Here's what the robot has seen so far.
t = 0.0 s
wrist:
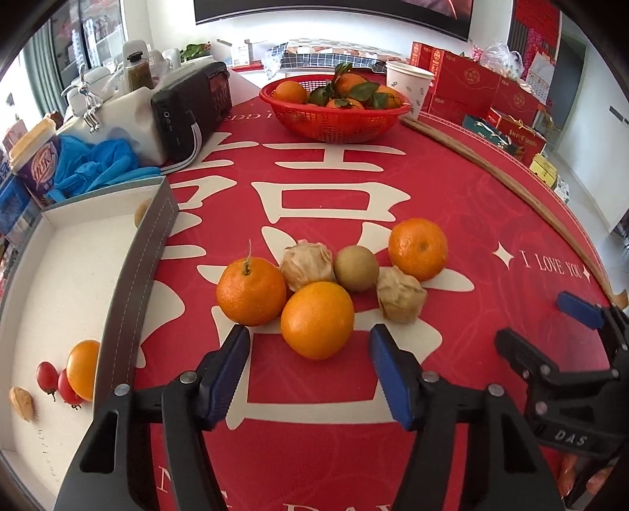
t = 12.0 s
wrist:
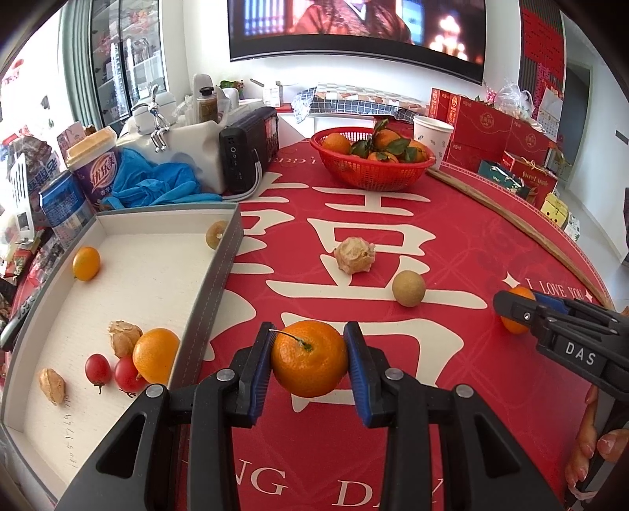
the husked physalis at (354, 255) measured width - 1.2 inches
